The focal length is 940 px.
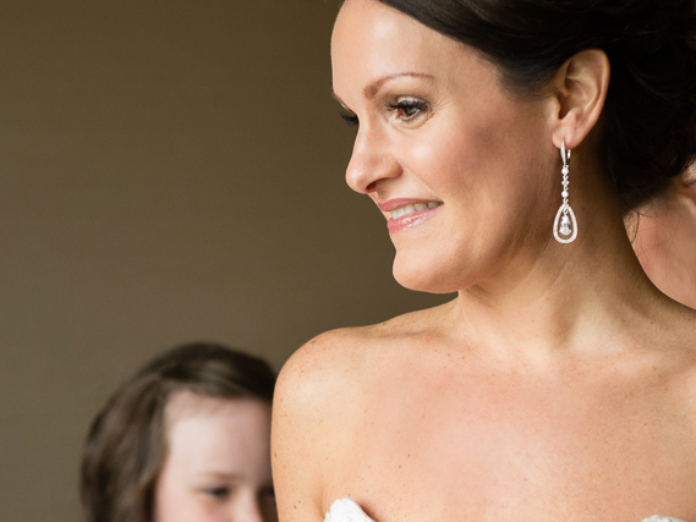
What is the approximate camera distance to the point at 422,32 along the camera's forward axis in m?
1.19

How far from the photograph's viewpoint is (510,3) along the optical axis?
1.16 metres

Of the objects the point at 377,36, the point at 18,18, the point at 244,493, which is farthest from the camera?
the point at 18,18

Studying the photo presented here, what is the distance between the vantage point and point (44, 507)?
2999 mm

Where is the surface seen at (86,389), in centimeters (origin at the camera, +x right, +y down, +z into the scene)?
(-85, 42, 306)

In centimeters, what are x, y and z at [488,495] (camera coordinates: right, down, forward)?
(19, 31, 125)

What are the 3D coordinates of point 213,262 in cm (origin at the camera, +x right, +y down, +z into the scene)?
(-46, 0, 320)

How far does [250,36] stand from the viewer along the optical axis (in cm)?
325

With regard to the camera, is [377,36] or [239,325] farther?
[239,325]

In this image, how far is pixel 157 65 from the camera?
10.3ft

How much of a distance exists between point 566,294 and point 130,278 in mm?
2069

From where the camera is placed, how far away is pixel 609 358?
131 centimetres

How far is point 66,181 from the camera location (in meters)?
3.06

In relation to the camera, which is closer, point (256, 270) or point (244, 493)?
point (244, 493)

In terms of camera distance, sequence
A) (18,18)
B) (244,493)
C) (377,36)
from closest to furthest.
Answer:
(377,36) < (244,493) < (18,18)

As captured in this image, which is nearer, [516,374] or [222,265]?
[516,374]

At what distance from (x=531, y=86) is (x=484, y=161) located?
0.39ft

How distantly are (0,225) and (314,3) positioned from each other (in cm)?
131

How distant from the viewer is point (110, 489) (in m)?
2.41

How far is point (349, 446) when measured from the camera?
4.56 ft

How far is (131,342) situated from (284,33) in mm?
1189

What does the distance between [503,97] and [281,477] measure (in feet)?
2.29

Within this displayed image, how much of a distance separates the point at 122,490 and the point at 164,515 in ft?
0.44
